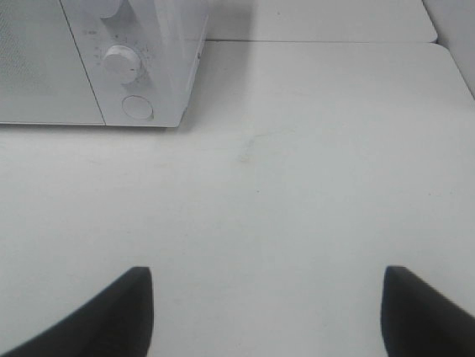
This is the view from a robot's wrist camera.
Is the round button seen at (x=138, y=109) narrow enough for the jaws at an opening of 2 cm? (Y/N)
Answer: N
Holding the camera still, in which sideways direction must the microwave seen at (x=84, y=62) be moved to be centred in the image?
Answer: right
